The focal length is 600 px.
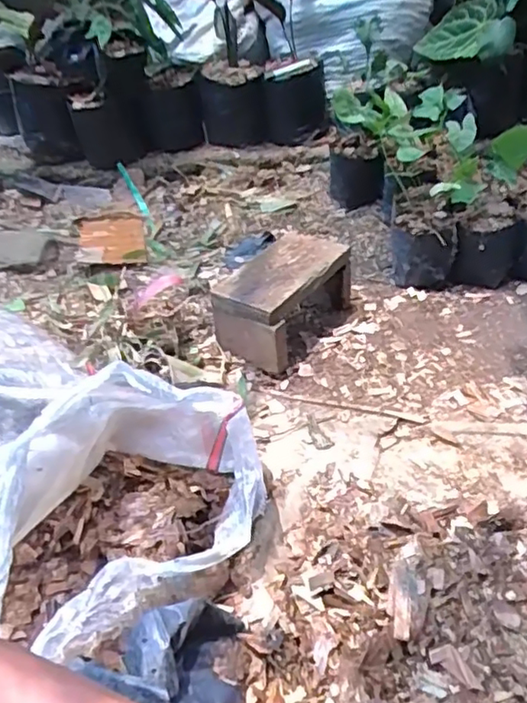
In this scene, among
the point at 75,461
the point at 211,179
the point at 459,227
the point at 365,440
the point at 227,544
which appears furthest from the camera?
the point at 211,179

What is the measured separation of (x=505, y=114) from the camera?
5.006ft

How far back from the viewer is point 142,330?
981mm

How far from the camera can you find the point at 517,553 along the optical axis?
2.154 feet

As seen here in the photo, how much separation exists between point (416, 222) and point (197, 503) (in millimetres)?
633

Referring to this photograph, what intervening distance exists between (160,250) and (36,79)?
725mm

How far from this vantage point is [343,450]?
82.0 centimetres

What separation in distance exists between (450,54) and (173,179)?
2.425ft

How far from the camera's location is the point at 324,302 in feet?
3.609

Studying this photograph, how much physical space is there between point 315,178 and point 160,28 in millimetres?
660

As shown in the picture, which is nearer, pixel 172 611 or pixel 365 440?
pixel 172 611

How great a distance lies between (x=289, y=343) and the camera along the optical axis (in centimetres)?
103.6

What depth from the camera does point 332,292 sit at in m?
1.085

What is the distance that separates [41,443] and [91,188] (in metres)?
1.076

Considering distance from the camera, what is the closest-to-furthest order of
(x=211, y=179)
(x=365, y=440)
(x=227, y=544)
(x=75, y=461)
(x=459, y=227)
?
(x=227, y=544) → (x=75, y=461) → (x=365, y=440) → (x=459, y=227) → (x=211, y=179)

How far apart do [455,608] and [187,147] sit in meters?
1.391

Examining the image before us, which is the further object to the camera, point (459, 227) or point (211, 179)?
point (211, 179)

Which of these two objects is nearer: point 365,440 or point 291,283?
point 365,440

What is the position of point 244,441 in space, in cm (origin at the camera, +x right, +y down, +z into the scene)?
(-2.1, 10.0, 66.5)

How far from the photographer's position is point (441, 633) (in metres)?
0.580

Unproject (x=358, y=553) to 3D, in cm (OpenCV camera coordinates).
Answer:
(10.2, 21.7, 63.4)

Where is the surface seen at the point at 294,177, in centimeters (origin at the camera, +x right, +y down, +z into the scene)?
(7.8, -42.8, 148.6)

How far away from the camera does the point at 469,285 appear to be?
3.586 ft
